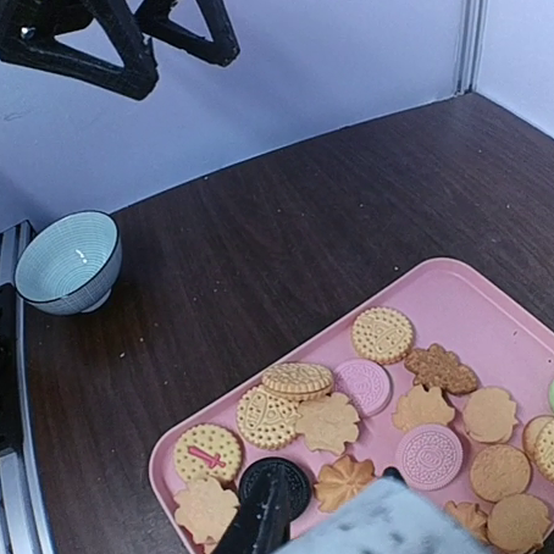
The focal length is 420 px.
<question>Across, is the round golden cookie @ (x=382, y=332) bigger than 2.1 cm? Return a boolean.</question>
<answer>True</answer>
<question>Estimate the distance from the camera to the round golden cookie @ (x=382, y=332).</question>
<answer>31.0 cm</answer>
